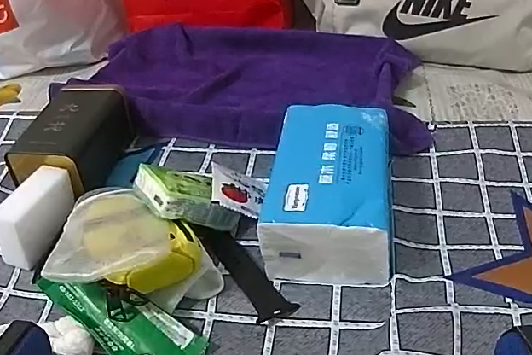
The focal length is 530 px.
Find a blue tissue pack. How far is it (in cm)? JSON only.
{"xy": [326, 209], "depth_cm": 34.8}
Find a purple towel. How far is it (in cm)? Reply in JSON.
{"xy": [226, 86], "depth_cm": 60.5}
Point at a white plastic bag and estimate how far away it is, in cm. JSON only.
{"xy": [22, 5], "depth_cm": 60.3}
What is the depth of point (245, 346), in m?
0.333
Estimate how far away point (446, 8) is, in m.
0.596
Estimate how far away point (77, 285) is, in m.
0.345
